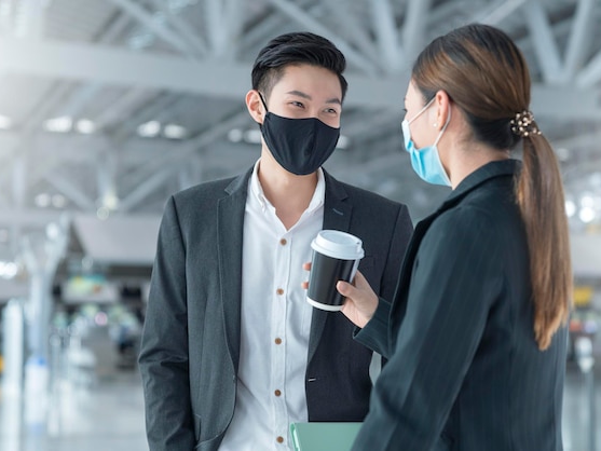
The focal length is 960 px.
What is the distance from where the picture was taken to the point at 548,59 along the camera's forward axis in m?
11.8

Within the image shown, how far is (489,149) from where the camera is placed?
1524 millimetres

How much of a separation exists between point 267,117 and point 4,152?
23.2 m

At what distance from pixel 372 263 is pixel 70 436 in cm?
841

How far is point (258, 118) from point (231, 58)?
9.01 metres

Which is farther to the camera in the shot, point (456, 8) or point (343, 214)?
point (456, 8)

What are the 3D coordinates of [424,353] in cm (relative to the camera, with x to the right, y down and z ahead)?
(18, 18, 135)

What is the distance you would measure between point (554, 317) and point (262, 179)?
102 cm

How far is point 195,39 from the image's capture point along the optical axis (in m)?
11.2

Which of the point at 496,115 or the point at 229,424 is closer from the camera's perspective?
the point at 496,115

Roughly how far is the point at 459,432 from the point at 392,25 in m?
9.64

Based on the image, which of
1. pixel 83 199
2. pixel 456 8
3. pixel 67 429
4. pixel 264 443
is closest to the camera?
pixel 264 443

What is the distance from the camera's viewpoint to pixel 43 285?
59.1 feet

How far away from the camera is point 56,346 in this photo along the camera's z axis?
58.1 ft

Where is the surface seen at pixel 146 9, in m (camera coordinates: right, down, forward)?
(-2.32, -3.26, 14.42)

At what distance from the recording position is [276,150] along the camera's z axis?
218 centimetres

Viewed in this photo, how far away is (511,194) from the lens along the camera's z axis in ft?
4.76

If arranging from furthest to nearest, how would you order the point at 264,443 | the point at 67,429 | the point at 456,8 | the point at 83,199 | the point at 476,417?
the point at 83,199
the point at 456,8
the point at 67,429
the point at 264,443
the point at 476,417

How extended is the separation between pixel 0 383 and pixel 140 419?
6779 millimetres

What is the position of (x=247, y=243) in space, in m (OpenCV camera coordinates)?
(-0.12, 0.04, 2.18)

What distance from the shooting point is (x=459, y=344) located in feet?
4.43

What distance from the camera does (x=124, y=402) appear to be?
14715 millimetres

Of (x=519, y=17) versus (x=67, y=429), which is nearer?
(x=67, y=429)
